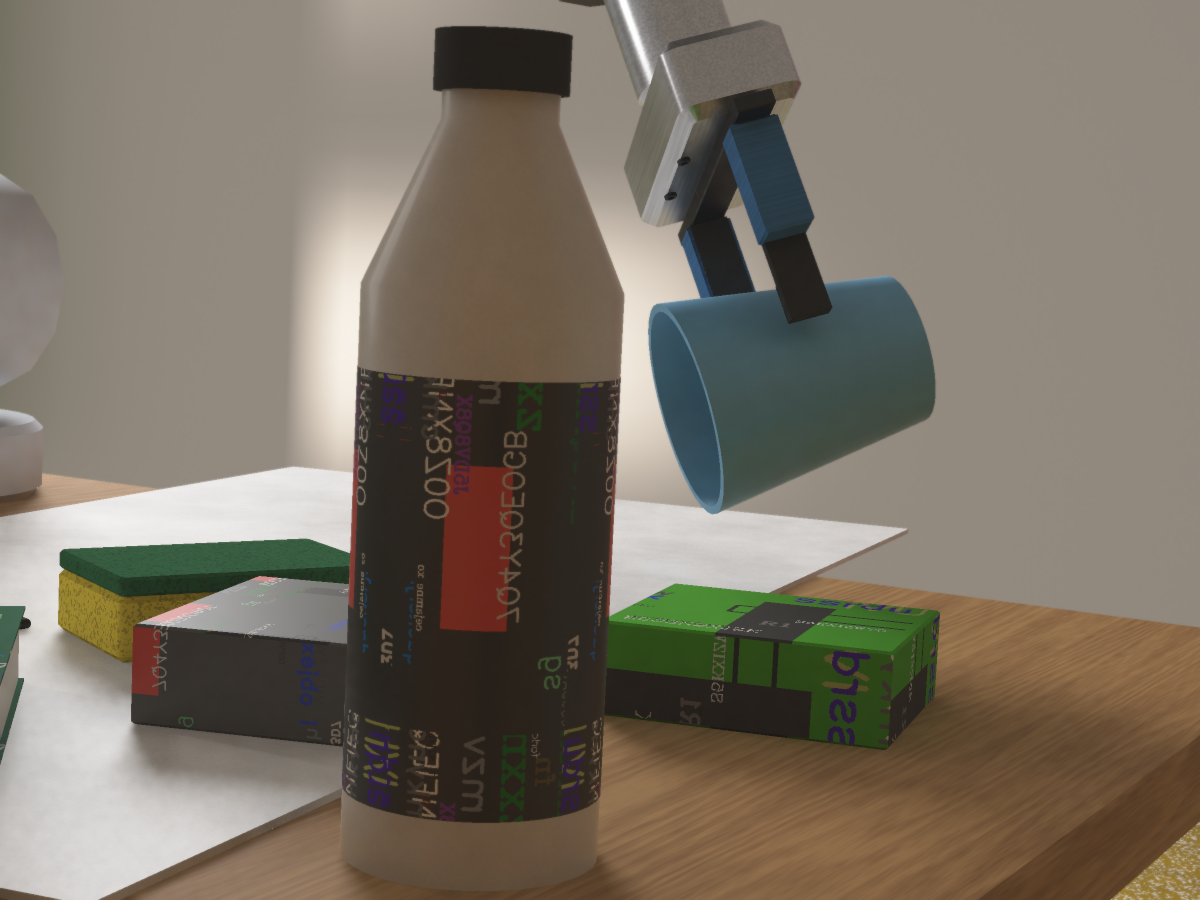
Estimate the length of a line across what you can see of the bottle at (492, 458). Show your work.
True size ≈ 5.7 cm
Endpoints: (354, 453), (616, 464)
Size in the image = √((616 - 354)² + (464 - 453)²) = 262 px
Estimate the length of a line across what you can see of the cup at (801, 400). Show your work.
True size ≈ 6.6 cm
Endpoints: (769, 290), (820, 466)
Size in the image = √((820 - 769)² + (466 - 290)²) = 183 px
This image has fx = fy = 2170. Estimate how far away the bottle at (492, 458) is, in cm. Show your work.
Distance = focal length × true size / size in the image = 2170 × 5.7 / 262 = 47.2 cm
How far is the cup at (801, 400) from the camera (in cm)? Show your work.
Distance = focal length × true size / size in the image = 2170 × 6.6 / 183 = 78.3 cm
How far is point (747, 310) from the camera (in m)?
0.78
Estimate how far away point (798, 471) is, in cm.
79.0
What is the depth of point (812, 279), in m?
0.77
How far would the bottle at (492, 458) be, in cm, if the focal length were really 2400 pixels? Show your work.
Distance = focal length × true size / size in the image = 2400 × 5.7 / 262 = 52.2 cm
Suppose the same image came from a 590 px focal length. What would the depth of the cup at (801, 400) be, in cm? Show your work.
Distance = focal length × true size / size in the image = 590 × 6.6 / 183 = 21.3 cm
